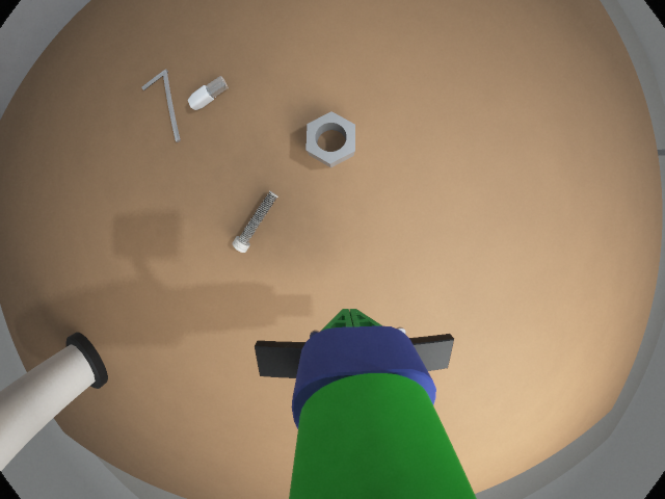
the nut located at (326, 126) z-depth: 0.156 m.
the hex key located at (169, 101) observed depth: 0.158 m.
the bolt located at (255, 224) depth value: 0.170 m.
